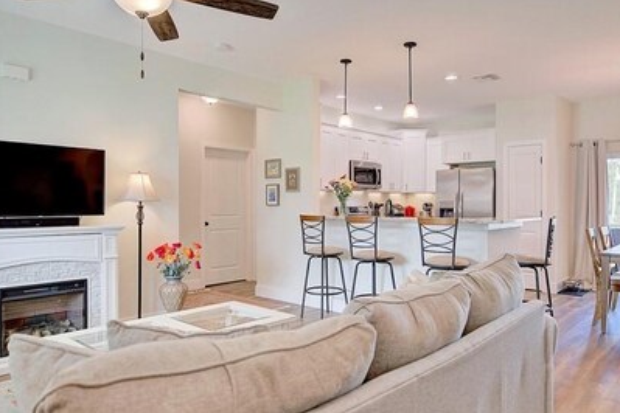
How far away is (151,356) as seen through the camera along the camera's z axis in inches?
33.3

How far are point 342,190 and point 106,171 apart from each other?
2.47 m

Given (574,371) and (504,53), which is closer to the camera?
(574,371)

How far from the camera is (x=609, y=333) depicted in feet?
13.1

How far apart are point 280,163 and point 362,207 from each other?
2.24 meters

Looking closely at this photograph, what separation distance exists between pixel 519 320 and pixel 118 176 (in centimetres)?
369

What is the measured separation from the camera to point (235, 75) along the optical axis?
513 centimetres

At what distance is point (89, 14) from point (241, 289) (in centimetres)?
393

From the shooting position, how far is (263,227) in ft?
19.3

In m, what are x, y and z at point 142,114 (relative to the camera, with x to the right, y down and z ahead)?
(-1.60, -0.89, 4.45)

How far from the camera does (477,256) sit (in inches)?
159

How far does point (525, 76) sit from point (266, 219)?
353 centimetres

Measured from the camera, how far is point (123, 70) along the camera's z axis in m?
4.33

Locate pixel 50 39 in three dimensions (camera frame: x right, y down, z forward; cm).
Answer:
(-216, -140, 389)

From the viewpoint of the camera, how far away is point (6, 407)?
120cm

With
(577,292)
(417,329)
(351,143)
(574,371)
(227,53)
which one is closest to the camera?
(417,329)

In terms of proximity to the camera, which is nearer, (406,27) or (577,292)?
(406,27)

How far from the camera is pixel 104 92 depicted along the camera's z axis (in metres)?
4.22

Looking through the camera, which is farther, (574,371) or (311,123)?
(311,123)

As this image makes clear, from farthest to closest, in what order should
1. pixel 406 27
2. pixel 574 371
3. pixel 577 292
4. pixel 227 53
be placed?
pixel 577 292, pixel 227 53, pixel 406 27, pixel 574 371

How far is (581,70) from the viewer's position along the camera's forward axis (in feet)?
15.7

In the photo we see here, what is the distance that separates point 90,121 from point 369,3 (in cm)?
262

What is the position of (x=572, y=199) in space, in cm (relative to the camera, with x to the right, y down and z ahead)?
(371, -10, 621)
